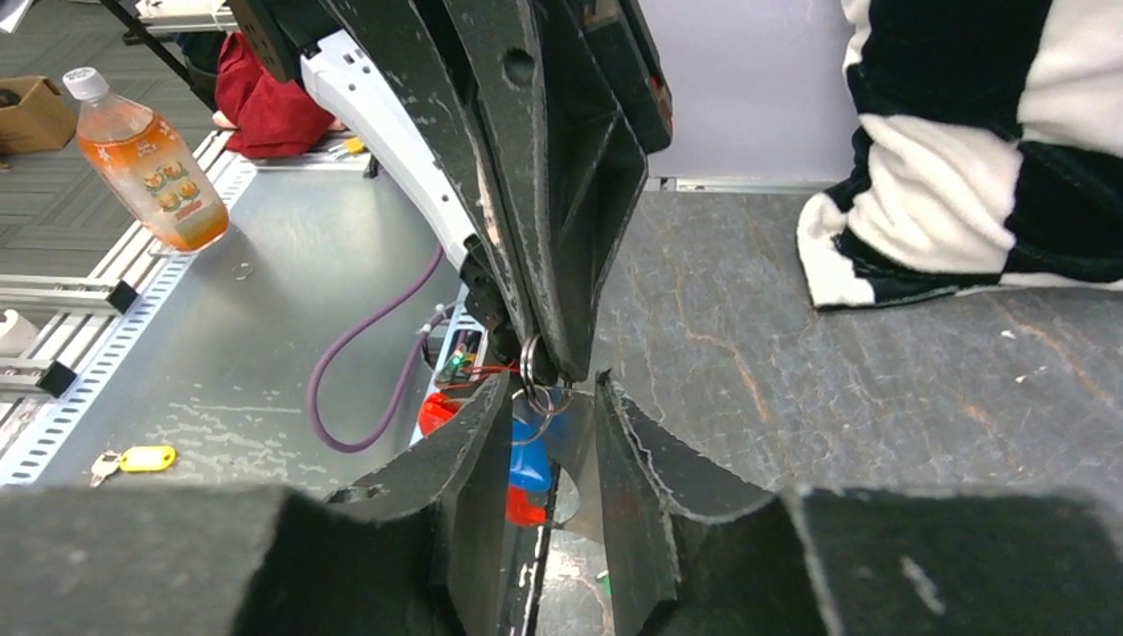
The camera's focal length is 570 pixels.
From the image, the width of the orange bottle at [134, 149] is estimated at 8.7 cm.
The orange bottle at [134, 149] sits 56.6 cm from the camera.
